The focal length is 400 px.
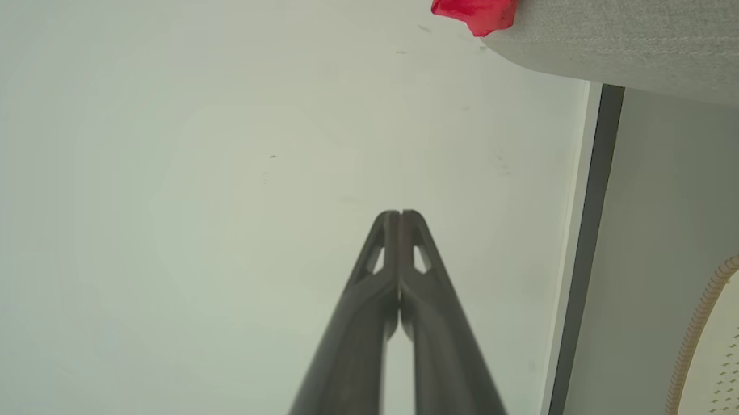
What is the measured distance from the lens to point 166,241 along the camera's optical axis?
699 millimetres

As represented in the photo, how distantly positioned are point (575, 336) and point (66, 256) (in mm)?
986

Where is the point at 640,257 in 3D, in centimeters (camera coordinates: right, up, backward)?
(45.7, -8.4, -61.0)

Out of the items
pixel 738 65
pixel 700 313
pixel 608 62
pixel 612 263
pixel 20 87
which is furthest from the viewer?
pixel 612 263

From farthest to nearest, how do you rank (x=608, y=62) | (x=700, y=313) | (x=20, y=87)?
1. (x=20, y=87)
2. (x=700, y=313)
3. (x=608, y=62)

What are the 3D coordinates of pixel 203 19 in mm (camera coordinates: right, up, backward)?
(-229, 260, -566)

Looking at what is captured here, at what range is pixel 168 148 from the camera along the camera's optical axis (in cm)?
63.7

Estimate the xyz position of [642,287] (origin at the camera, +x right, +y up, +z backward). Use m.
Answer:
(0.460, -0.135, -0.610)

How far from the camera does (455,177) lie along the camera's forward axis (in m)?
0.667

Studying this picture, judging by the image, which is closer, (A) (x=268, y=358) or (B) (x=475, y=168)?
(B) (x=475, y=168)

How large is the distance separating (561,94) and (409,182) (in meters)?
0.290

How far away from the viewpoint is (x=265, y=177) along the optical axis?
661 millimetres

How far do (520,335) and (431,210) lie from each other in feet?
1.204

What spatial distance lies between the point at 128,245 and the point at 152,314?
142 millimetres

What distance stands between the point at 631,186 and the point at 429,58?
40.6 cm

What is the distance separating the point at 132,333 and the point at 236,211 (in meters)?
0.326

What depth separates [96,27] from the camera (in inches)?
22.32

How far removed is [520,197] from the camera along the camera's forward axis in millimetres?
685

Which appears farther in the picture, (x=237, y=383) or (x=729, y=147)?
(x=237, y=383)

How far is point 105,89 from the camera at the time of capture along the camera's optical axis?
1.965ft

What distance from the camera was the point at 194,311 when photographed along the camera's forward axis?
0.756m

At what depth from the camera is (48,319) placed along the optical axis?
74.6 centimetres

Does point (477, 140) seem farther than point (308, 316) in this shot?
No
